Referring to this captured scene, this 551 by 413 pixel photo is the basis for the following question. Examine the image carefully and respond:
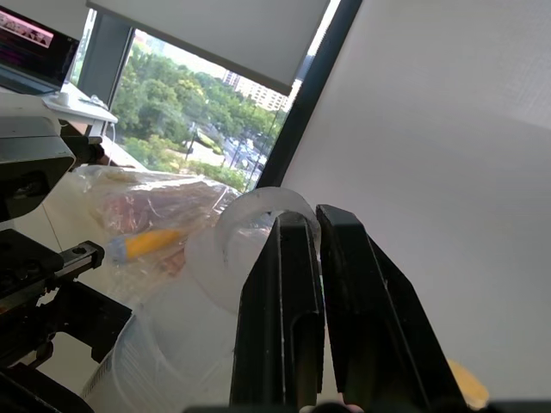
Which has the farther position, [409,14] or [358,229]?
[409,14]

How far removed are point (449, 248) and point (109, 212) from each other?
55.0 centimetres

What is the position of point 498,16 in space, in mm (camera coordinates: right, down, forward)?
(372, -310, 552)

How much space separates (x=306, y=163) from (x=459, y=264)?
379 millimetres

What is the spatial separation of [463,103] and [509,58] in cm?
8.9

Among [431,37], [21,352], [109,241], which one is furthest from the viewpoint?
[431,37]

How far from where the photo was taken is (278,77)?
89.8 cm

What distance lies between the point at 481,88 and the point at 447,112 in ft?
0.201

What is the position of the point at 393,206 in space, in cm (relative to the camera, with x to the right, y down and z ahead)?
(23.2, 0.1, 64.3)

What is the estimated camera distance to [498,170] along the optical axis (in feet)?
1.762

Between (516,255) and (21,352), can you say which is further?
(516,255)

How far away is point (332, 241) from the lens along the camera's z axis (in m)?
0.076

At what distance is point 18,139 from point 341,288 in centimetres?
11.5

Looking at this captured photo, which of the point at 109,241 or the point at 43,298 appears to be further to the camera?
the point at 109,241

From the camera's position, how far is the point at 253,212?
0.098 metres

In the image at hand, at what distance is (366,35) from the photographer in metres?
0.703

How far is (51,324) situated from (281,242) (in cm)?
13.0

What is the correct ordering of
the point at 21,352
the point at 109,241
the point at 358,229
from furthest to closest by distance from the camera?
1. the point at 109,241
2. the point at 21,352
3. the point at 358,229

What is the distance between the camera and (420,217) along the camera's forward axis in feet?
1.995

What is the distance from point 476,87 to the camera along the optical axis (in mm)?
565

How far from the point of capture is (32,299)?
133mm

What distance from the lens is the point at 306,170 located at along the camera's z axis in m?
0.784

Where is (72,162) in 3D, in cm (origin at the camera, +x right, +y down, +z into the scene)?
(-7.6, -1.7, 12.8)
